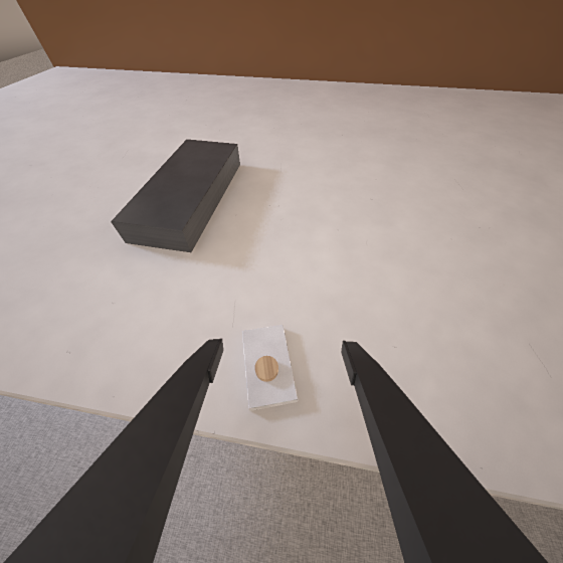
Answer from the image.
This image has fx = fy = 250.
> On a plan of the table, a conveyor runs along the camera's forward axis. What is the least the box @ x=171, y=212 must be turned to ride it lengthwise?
11 deg
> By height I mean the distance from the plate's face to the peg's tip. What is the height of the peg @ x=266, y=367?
0.7cm
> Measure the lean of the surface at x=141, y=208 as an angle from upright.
90 deg
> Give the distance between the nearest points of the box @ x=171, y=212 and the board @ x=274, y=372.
13.0cm
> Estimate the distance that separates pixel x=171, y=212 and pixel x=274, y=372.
22.0cm
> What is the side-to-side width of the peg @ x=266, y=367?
2.0cm
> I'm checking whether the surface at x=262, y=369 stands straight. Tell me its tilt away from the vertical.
89 deg
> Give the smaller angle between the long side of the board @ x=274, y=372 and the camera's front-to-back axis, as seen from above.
10 deg
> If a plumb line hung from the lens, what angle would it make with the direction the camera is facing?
37 deg
